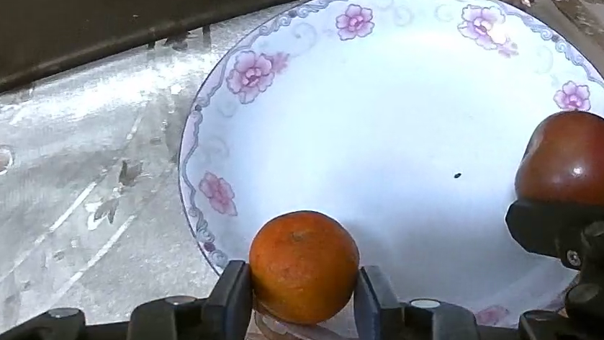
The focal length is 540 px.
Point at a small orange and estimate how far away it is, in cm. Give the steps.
Pixel: (302, 257)
Endpoints: (304, 211), (304, 323)
Apparent size = 323 - 211 = 112 px
Real size ≈ 3.1 cm
Distance from the camera = focal length × real size / apparent size = 540 × 3.1 / 112 = 14.9 cm
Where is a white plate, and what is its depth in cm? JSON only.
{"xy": [386, 111], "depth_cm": 23.8}
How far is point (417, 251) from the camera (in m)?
0.198
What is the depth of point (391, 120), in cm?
23.5
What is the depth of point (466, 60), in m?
0.246
